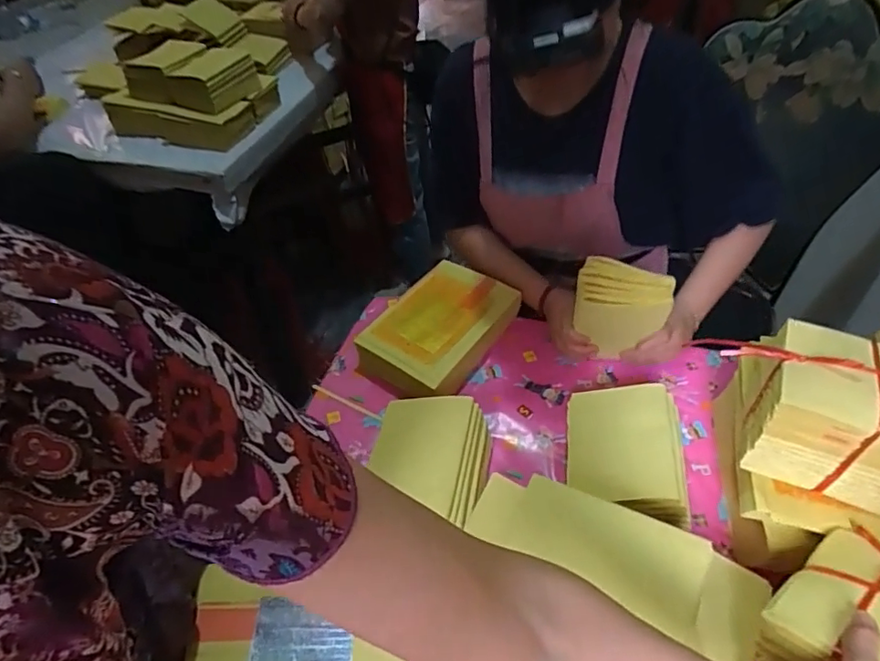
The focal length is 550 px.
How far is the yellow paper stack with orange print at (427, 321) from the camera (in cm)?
86.0
